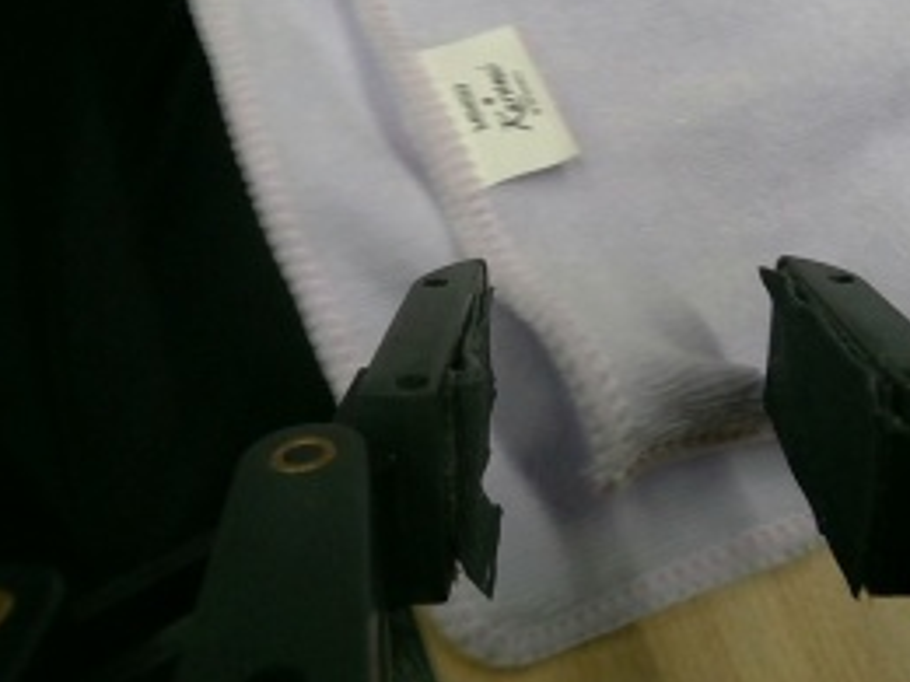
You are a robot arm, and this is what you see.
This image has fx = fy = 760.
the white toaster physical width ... Can't see any white toaster
label position in the image ... <498, 106>
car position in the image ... No car visible
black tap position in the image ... Not in view
